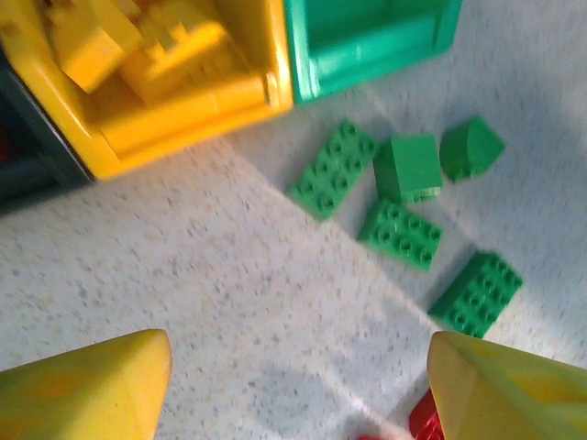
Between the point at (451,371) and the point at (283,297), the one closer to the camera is the point at (451,371).
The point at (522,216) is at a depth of 28 cm.
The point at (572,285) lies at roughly 28 cm from the camera.
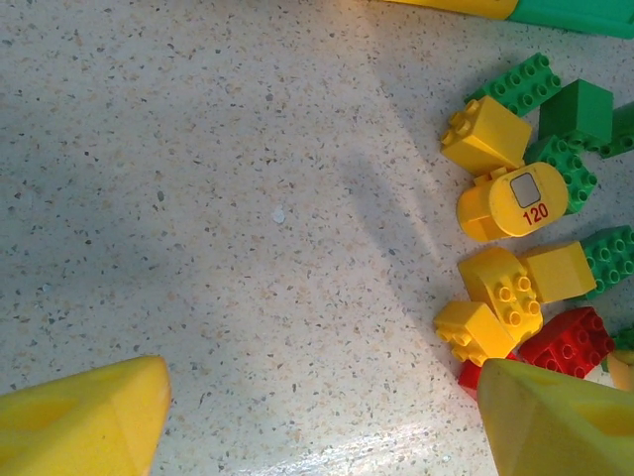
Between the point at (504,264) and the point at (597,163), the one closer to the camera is the point at (504,264).
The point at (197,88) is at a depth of 22 cm.
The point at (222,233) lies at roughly 21 cm from the camera.
